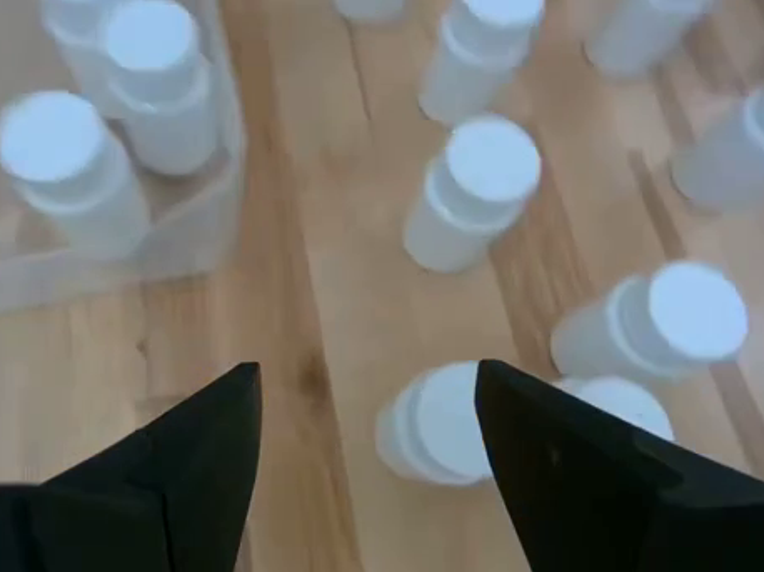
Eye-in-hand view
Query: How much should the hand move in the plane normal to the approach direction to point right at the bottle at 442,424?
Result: right by 2.5cm, then down by 3.9cm
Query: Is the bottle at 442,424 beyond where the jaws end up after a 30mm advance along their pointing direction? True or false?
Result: true
